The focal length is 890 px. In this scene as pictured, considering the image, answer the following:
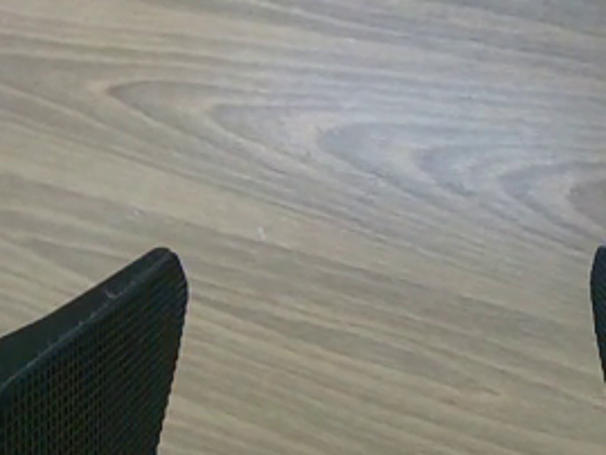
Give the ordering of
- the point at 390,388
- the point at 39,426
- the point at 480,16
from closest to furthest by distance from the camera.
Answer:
the point at 39,426 → the point at 480,16 → the point at 390,388

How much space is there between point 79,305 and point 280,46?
18.7 cm

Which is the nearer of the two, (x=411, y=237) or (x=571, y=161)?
(x=571, y=161)

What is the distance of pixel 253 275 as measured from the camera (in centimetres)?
33.3

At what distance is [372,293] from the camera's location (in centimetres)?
30.9

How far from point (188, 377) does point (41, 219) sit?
9.0 cm

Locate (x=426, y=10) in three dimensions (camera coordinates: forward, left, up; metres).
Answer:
(0.265, -0.038, 0.067)

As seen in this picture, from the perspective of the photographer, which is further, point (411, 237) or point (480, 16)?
point (411, 237)

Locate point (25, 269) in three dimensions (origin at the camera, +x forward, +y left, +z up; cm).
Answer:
(39.6, 11.6, -1.7)

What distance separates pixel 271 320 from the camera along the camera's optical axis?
13.22 inches

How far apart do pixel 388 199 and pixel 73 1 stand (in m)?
0.143

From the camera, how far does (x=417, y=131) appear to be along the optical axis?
280mm

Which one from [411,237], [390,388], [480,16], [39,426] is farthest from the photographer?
[390,388]

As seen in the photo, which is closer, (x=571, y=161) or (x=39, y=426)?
(x=39, y=426)

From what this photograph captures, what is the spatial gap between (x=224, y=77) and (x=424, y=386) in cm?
12.8

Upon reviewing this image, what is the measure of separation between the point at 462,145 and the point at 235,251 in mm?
102

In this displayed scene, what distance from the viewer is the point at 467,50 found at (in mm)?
262

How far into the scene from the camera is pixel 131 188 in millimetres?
351

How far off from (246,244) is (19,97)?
11.5 cm

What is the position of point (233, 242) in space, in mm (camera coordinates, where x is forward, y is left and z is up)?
(333, 25, -5)

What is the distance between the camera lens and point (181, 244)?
0.347 metres

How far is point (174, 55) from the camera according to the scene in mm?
320

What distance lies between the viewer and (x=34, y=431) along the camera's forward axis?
3.95 inches
